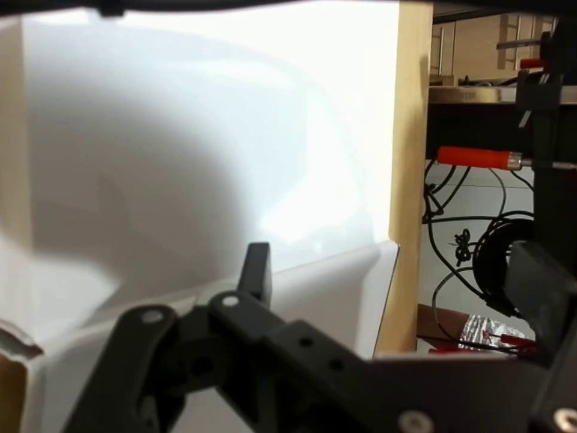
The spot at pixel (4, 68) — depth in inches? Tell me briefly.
The depth of the spot at pixel (4, 68) is 4.7 inches.
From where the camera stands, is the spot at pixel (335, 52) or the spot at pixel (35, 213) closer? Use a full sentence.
Looking at the spot at pixel (335, 52) and the spot at pixel (35, 213), the camera sits closer to the spot at pixel (35, 213).
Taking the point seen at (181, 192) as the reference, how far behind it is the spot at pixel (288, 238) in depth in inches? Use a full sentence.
Behind the point seen at (181, 192), at a greater camera distance, sits the spot at pixel (288, 238), by 2.1 inches.
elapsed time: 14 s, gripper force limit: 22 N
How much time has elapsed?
14 s
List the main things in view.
A black gripper, a glossy white surface with a wooden edge, a clamp with a red handle, black cables and some crinkled silver foil.
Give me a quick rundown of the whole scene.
A black gripper with visible screws is in front of a shiny white surface bordered by light wood. To the right there's a red-handled clamp on dark framing, with black cables and some silver foil lower down. It looks like a workshop or lab.
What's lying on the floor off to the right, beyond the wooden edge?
Black cables are lying on the light tiled floor there.
